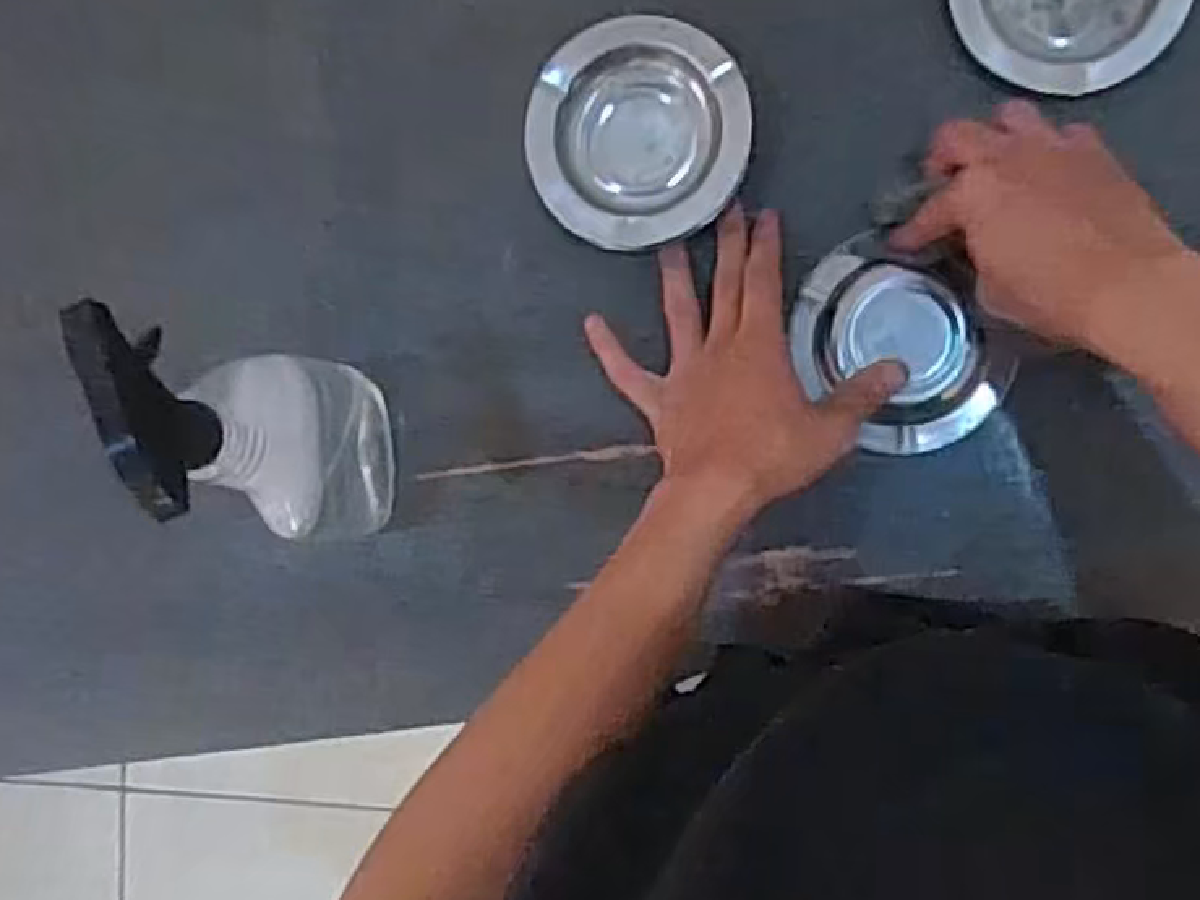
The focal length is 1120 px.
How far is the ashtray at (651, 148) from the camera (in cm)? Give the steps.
Edge pixels: (638, 14), (638, 253)
Actual span ≈ 12.7 cm
Span in the image = 253 - 14 = 239 px
Depth = focal length × actual span / span in the image = 1120 × 12.7 / 239 = 59.5 cm
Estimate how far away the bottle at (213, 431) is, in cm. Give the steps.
Edge pixels: (80, 389), (396, 472)
Actual span ≈ 15.6 cm
Span in the image = √((396 - 80)² + (472 - 389)²) = 327 px
Depth = focal length × actual span / span in the image = 1120 × 15.6 / 327 = 53.4 cm
